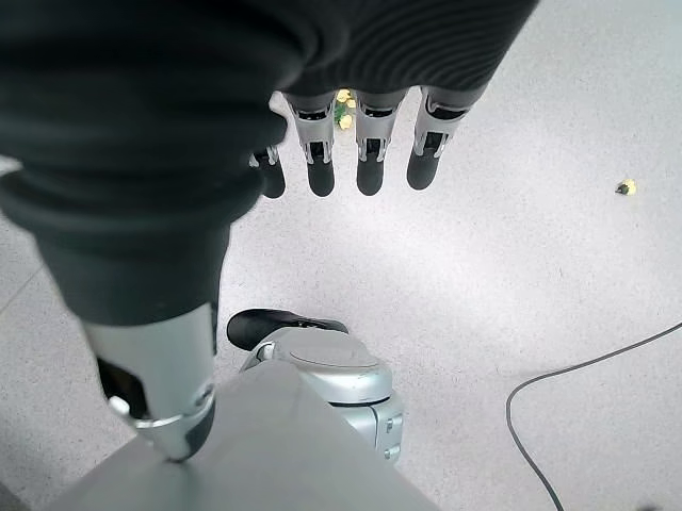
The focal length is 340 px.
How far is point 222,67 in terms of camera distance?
4.7 cm

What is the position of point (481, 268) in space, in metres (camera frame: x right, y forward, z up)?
(0.257, 0.560, 0.005)

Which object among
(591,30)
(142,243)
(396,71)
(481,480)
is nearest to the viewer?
(142,243)

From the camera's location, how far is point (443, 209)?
569 mm

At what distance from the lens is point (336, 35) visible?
63 millimetres

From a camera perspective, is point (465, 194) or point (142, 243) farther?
point (465, 194)

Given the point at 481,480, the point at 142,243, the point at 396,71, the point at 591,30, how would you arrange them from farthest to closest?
1. the point at 591,30
2. the point at 481,480
3. the point at 396,71
4. the point at 142,243

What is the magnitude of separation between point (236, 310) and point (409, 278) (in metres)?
0.283

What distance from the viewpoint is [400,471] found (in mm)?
516

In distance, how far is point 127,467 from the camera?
9.7cm

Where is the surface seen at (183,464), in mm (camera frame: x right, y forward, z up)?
(-41, 98, -56)

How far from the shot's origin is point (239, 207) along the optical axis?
0.201 feet

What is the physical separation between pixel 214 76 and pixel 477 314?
577 mm

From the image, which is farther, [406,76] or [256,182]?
[406,76]

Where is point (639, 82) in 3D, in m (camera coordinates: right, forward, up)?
(0.579, 0.615, 0.350)

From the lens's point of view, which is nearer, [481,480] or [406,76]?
[406,76]

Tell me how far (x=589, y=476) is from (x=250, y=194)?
718mm

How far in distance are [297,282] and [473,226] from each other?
30.9 centimetres

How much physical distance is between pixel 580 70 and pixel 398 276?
1.671ft

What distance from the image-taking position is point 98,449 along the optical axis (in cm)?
49.3

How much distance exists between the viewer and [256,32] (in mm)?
48

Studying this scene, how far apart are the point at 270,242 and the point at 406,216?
23.0 cm

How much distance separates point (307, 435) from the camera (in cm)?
12.5
